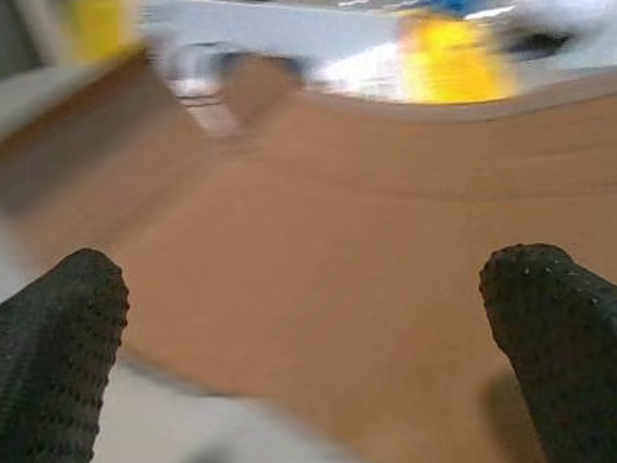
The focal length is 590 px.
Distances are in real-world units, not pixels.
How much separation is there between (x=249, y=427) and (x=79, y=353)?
93 mm

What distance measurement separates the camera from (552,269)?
86 mm

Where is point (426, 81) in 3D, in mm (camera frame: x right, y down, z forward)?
(57, -73, 289)

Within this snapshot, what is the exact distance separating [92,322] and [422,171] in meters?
0.150

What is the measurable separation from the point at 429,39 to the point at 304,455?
9.28 inches

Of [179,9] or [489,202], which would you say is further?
[179,9]

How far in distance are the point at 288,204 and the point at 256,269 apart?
0.033 metres

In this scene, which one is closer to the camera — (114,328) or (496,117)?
(114,328)

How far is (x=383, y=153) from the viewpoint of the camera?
0.746 ft

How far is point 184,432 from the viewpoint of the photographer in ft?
0.540

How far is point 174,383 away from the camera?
179 mm

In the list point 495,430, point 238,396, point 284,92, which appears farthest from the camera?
point 284,92

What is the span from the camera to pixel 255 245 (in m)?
0.208

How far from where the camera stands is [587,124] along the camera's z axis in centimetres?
18.2

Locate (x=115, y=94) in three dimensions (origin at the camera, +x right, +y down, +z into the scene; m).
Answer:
(-0.077, -0.055, 0.226)

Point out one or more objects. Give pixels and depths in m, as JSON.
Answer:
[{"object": "cardboard box", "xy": [371, 260], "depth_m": 0.188}]

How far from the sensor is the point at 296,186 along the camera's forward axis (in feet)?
0.746

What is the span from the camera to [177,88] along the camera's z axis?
0.246 metres
